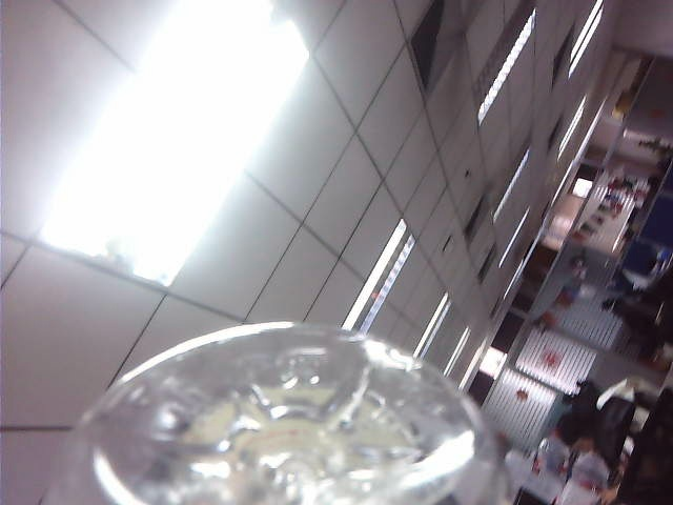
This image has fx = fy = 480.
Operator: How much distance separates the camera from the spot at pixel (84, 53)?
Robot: ~51.2 in
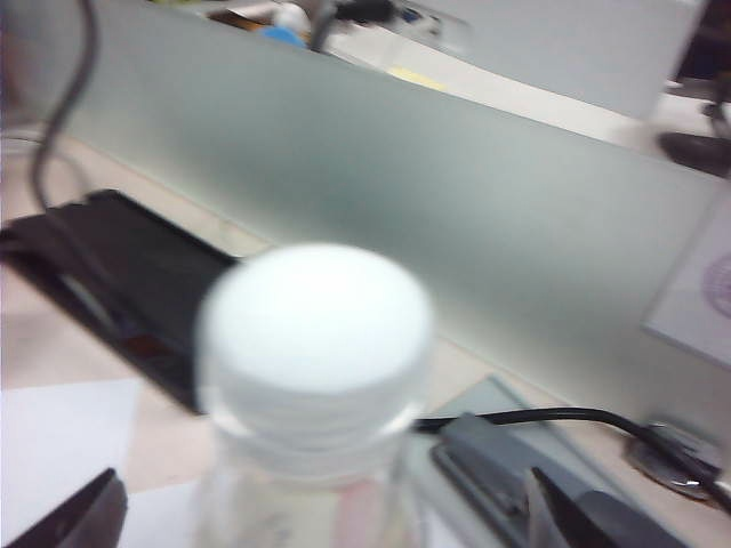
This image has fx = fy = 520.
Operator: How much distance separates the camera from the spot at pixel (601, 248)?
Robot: ~10.3 in
